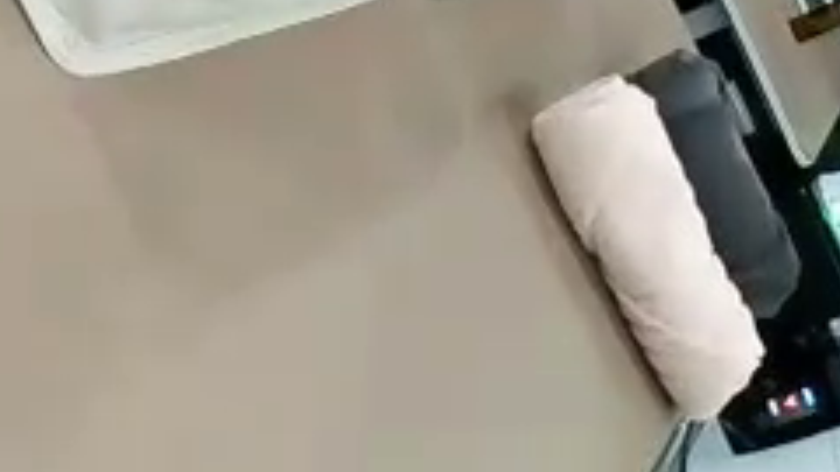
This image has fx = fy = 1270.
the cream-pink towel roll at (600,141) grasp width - 6.9 centimeters.
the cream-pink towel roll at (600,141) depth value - 74.6 centimeters.
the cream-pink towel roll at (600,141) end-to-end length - 21.2 centimeters.
